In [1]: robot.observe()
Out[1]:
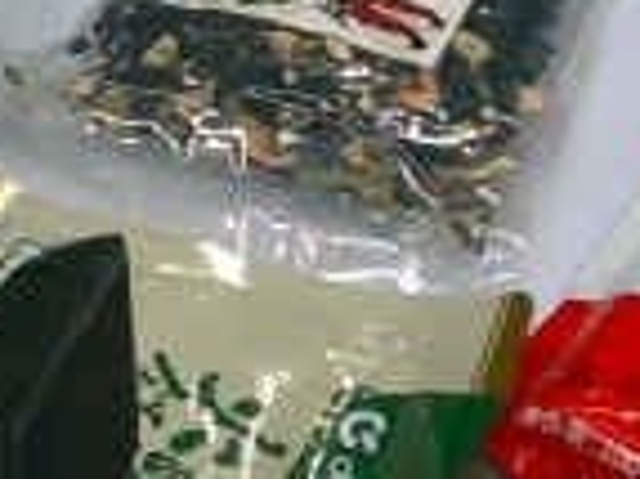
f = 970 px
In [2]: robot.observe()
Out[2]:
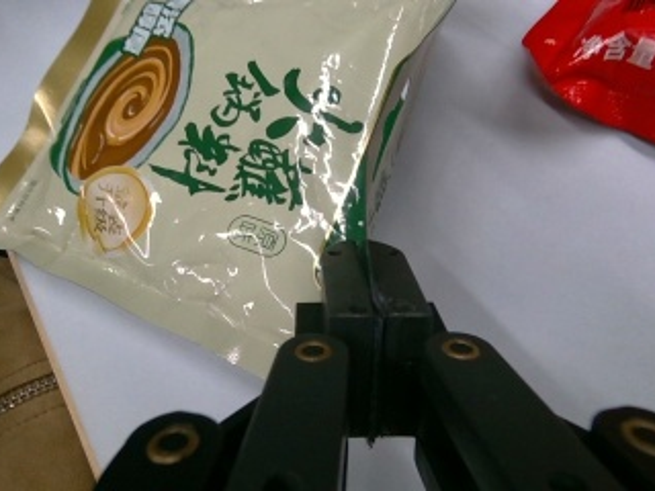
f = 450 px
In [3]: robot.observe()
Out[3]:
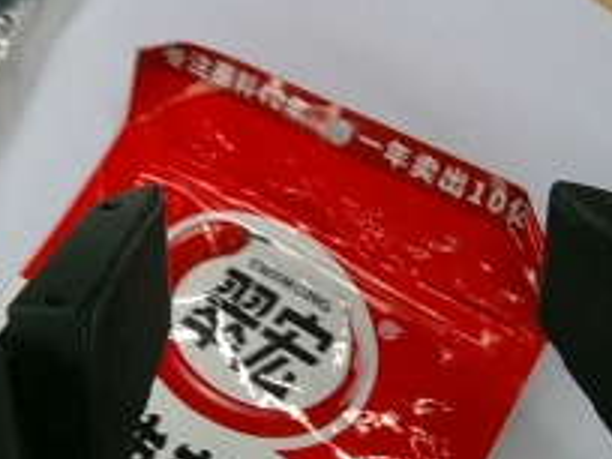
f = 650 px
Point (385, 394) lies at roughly 18.9 cm from the camera.
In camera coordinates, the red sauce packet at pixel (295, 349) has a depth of 20.1 cm.
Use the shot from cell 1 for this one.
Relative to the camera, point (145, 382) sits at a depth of 24.6 cm.
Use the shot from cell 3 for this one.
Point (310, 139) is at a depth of 20.3 cm.
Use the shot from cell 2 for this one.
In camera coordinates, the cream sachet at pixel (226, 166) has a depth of 13.2 cm.
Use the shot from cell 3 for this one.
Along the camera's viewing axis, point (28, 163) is 24.1 cm out.
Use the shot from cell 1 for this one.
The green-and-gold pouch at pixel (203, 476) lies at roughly 22.5 cm from the camera.
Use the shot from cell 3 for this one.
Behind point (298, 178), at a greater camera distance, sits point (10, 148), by 3.9 cm.
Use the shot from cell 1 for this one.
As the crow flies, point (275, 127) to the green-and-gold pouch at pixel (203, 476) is 11.6 cm.
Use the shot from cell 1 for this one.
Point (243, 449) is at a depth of 23.1 cm.
